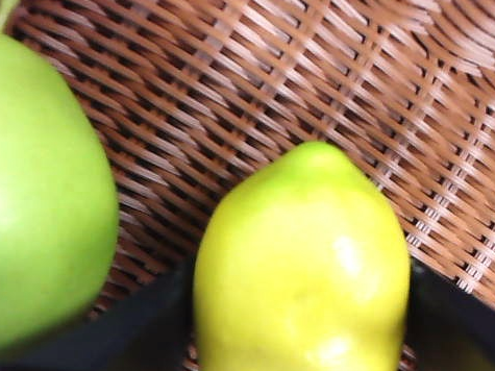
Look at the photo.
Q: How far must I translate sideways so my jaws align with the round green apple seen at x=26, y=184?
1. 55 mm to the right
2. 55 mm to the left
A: 2
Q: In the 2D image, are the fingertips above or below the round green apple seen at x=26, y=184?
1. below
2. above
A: 1
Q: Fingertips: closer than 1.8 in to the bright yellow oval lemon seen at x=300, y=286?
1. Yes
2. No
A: 1
